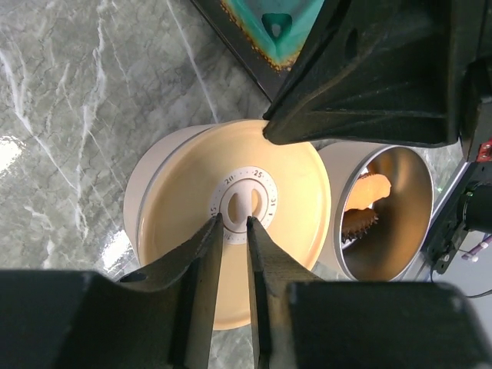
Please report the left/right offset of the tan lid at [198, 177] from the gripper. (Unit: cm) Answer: left 1.6
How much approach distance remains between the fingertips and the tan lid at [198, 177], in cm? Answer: 1.2
